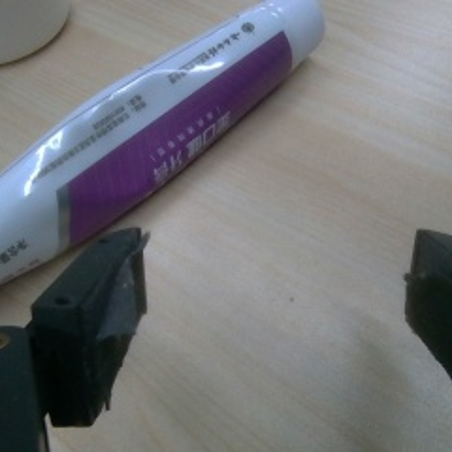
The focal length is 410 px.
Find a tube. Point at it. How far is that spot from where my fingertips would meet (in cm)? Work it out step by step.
Where the fingertips would meet: pixel (270, 249), depth: about 11.2 cm
Tube: pixel (151, 142), depth: about 13.7 cm
Forward = object depth - fingertip depth = 13.7 - 11.2 = 2.5 cm
Right of the fingertips: about -3.8 cm
Down from the fingertips: about -3.4 cm
Distance = sqrt(forward^2 + right^2 + down^2) = sqrt(2.5^2 + (-3.8)^2 + (-3.4)^2) = 5.7 cm
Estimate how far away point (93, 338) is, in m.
0.066
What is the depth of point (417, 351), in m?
0.119
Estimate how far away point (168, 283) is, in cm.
13.5
